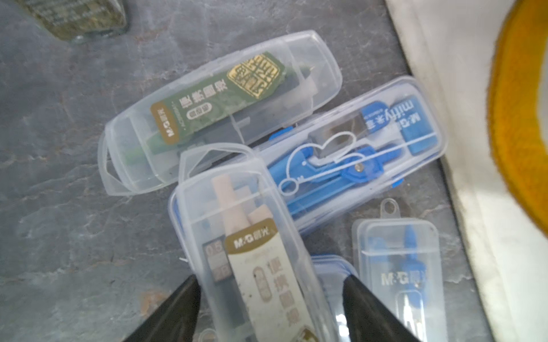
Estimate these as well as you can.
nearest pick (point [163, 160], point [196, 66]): Point [163, 160].
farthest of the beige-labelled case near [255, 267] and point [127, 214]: Point [127, 214].
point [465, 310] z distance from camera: 119mm.
